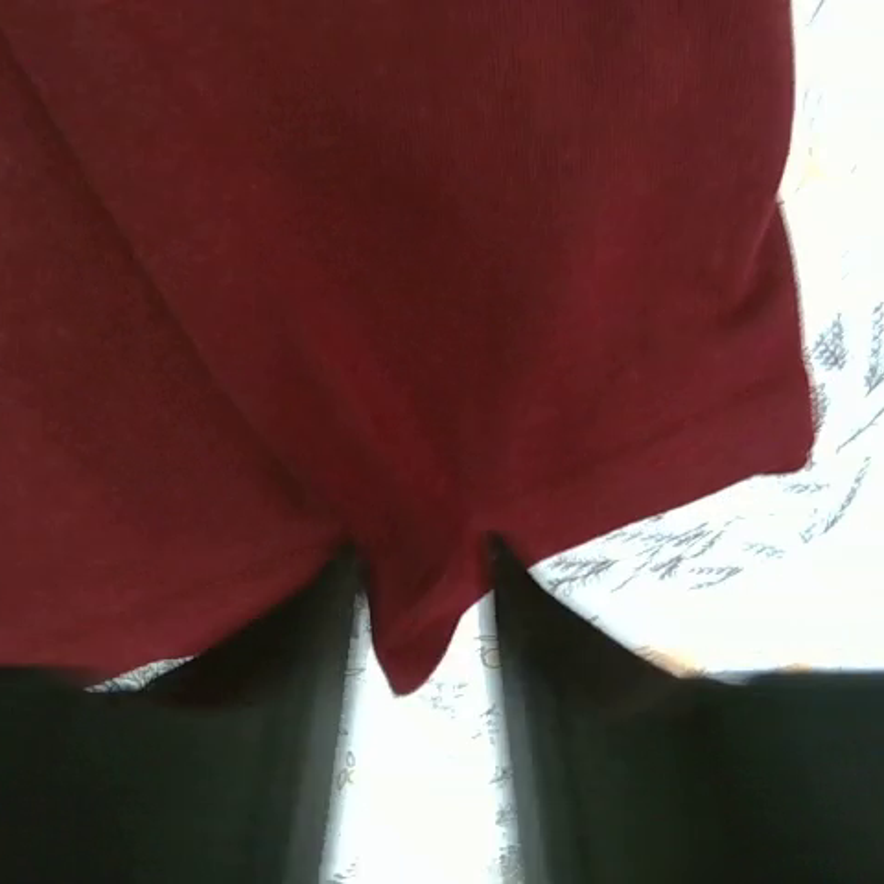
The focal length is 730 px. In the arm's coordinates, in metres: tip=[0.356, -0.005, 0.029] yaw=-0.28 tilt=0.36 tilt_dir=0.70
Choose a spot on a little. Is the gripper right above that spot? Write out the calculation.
Little: pixel (426, 549)
Going straight down, the gripper lands at: (410, 501)
Error right in the picture ~ 0.004 m
Error up in the picture ~ -0.013 m
Picture right, in the arm's axes = (cos(yaw), sin(yaw)) = (cos(-0.28), sin(-0.28)) = (0.961, -0.276)
Picture up, in the arm's axes = (-sin(yaw), cos(yaw)) = (0.276, 0.961)
Move = error right * picture right + error up * picture up = 0.004 * (0.961, -0.276) + (-0.013) * (0.276, 0.961) = (0.000, -0.014) m
New position = tip + move = (0.356, -0.005) + (0.000, -0.014) = (0.356, -0.019) m
Length of the move = sqrt(0.000**2 + (-0.014)**2) = 0.014 m
Lined up (within 0.02 m)? 0.014 < 0.02, so yes
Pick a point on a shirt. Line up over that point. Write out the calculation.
Shirt: pixel (301, 277)
Going straight down, the gripper lands at: (410, 501)
Error right in the picture ~ -0.018 m
Error up in the picture ~ 0.053 m
Picture right, in the arm's axes = (cos(yaw), sin(yaw)) = (cos(-0.28), sin(-0.28)) = (0.961, -0.276)
Picture up, in the arm's axes = (-sin(yaw), cos(yaw)) = (0.276, 0.961)
Move = error right * picture right + error up * picture up = -0.018 * (0.961, -0.276) + 0.053 * (0.276, 0.961) = (-0.003, 0.056) m
New position = tip + move = (0.356, -0.005) + (-0.003, 0.056) = (0.353, 0.051) m
Length of the move = sqrt((-0.003)**2 + 0.056**2) = 0.056 m
Lined up to begin with (within 0.02 m)? 0.056 >= 0.02, so no
